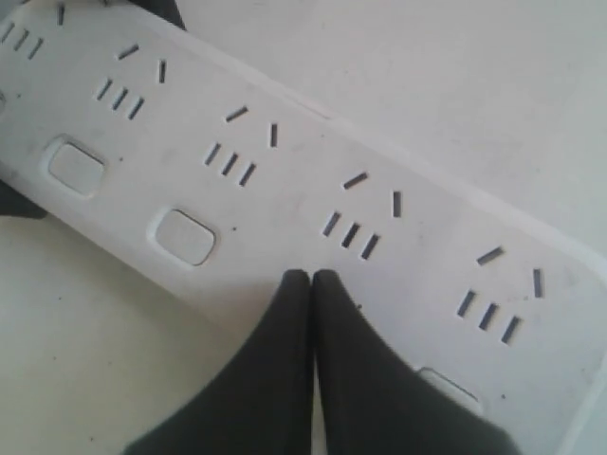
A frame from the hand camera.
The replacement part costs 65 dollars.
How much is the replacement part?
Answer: 65 dollars
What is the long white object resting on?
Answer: a plain, pale surface
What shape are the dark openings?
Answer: short, narrow slots
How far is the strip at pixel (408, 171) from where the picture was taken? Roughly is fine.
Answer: Estimated at 127mm.
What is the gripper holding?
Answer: nothing that can be seen
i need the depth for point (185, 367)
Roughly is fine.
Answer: Looks like 153mm.
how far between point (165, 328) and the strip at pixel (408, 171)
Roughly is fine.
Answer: About 94mm, straight-line.
